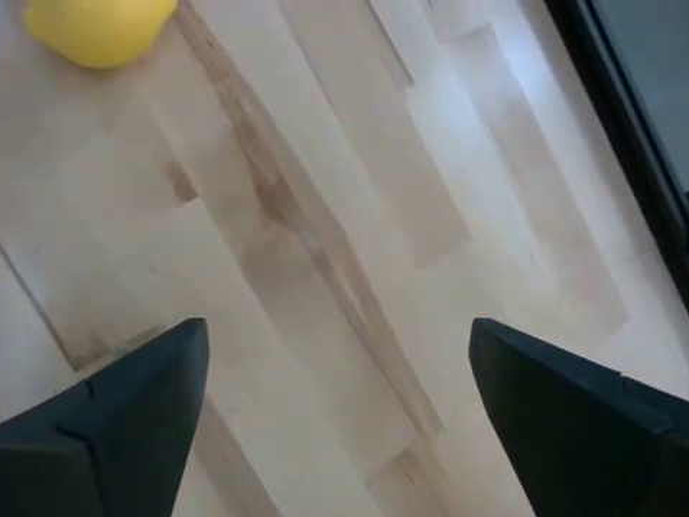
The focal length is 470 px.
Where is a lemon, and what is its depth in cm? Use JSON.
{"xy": [100, 31], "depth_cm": 19.3}
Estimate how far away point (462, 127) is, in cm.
28.7
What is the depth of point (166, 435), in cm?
8.0
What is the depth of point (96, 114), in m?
0.217
